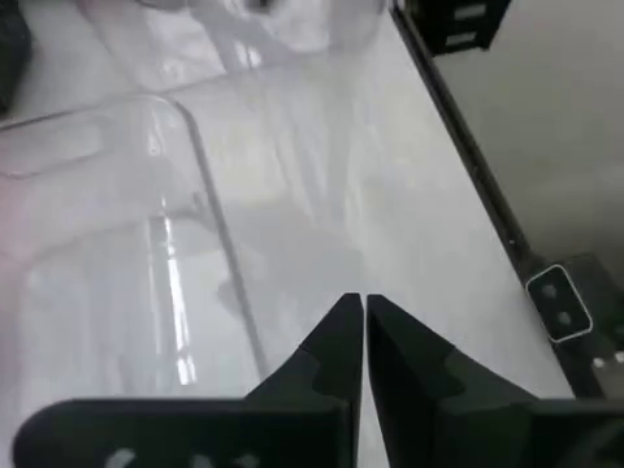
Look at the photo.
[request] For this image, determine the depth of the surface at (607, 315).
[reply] 9.0 inches
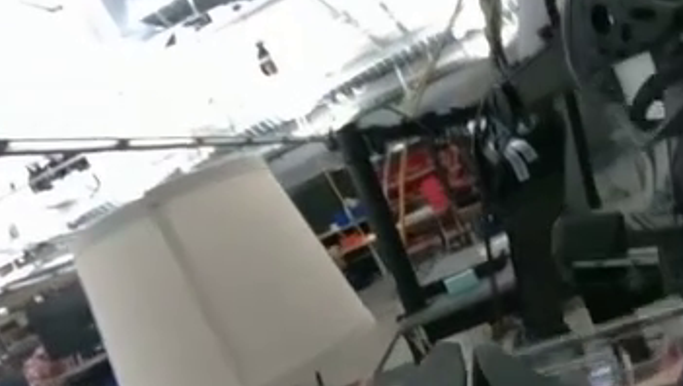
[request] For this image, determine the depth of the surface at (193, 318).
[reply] 20.5 inches
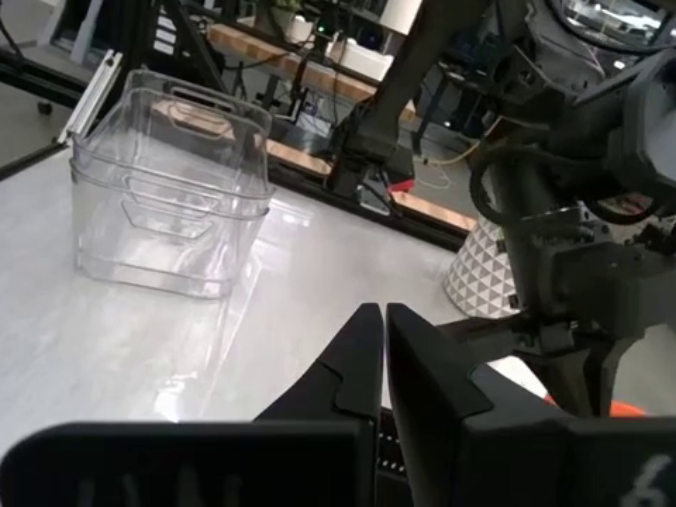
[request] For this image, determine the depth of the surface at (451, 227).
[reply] 32.0 inches
